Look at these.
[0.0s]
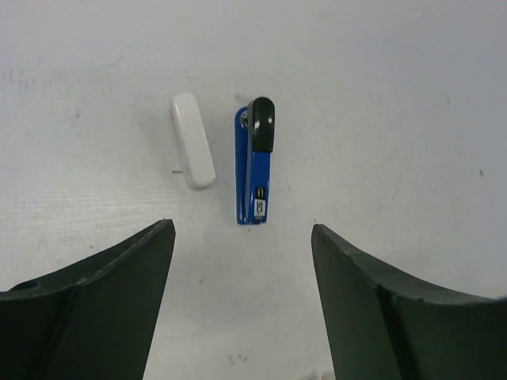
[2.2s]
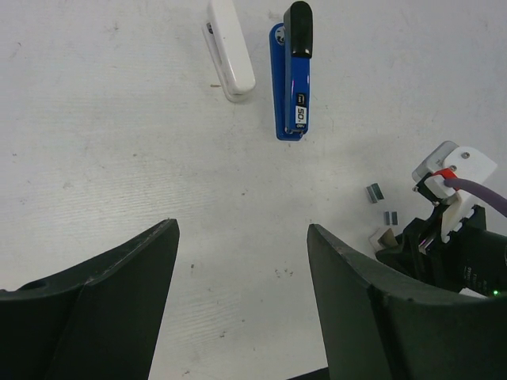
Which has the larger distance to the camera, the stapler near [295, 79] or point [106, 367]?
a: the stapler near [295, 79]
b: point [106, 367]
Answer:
a
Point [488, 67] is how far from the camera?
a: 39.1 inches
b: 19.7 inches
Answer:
b
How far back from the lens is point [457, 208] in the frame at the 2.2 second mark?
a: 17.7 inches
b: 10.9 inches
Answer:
b
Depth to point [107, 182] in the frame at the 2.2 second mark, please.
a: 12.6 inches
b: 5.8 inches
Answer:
a
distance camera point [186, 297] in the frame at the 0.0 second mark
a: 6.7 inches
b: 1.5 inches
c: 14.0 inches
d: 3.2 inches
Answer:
c
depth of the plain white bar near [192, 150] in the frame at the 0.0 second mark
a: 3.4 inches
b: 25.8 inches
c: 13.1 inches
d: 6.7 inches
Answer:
c
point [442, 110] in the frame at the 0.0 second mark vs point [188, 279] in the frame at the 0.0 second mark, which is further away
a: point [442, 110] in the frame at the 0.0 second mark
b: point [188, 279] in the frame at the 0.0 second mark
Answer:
a
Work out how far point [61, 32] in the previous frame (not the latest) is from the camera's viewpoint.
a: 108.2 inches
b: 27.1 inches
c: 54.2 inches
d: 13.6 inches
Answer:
d
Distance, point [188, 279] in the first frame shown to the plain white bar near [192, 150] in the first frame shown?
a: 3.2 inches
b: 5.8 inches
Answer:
b
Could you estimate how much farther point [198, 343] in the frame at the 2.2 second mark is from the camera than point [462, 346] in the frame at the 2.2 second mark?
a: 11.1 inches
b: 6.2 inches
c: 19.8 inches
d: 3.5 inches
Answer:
a
